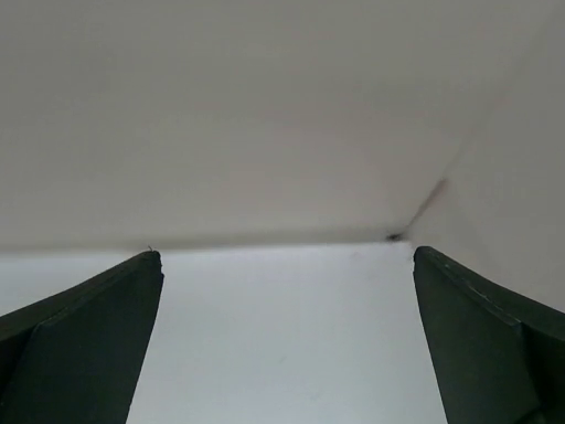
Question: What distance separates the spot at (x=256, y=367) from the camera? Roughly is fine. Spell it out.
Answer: fifty-four centimetres

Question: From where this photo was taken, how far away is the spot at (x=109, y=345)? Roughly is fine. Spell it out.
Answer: eleven centimetres

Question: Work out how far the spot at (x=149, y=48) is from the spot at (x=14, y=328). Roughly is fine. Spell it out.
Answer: thirty-four centimetres

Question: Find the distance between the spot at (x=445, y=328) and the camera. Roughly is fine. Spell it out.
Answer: eleven centimetres

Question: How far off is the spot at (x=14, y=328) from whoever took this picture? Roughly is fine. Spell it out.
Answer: nine centimetres

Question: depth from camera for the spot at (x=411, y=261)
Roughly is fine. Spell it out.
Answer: seventy-two centimetres

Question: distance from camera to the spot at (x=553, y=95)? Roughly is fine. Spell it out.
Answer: forty-five centimetres

